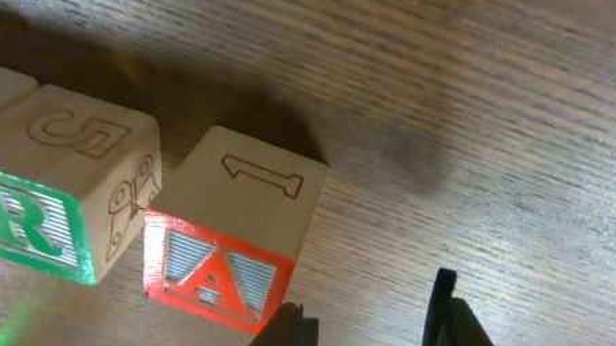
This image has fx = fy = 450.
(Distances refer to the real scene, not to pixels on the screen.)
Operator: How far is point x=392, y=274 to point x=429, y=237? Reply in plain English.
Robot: I'd say 1.8 centimetres.
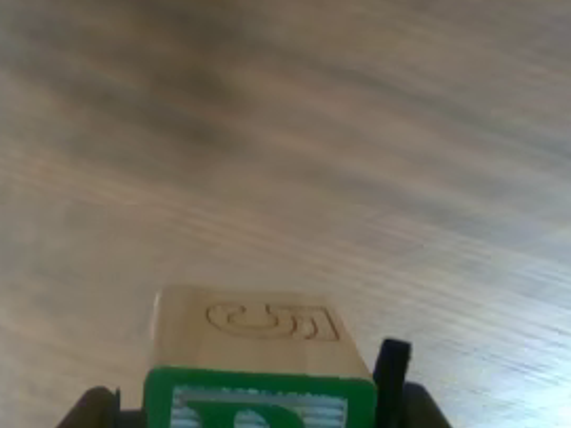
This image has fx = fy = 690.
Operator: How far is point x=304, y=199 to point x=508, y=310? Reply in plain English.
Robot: I'd say 5.3 centimetres.
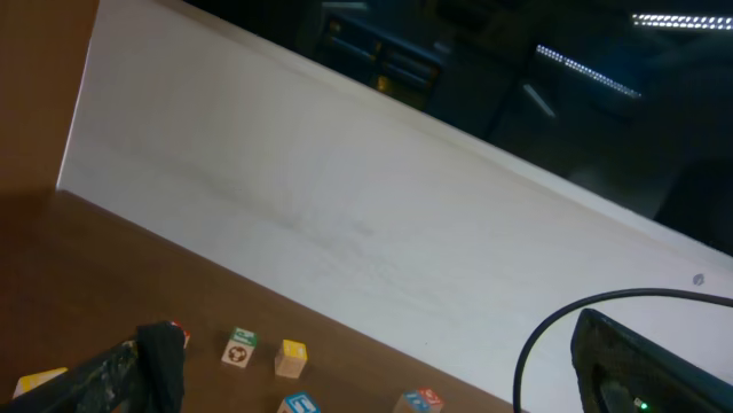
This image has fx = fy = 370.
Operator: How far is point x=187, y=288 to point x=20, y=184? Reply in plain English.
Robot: I'd say 33.2 centimetres.
